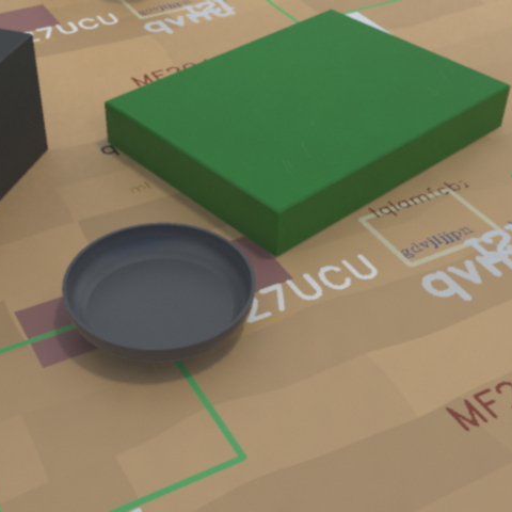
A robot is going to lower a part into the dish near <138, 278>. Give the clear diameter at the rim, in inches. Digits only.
2.7
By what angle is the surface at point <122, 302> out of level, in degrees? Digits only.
0
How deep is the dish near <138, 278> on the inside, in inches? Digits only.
0.5
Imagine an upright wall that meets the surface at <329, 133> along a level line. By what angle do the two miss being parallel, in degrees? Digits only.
90
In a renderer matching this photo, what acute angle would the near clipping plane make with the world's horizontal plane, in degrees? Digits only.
51
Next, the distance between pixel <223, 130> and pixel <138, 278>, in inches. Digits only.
3.4
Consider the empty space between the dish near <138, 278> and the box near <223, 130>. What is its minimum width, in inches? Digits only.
0.8
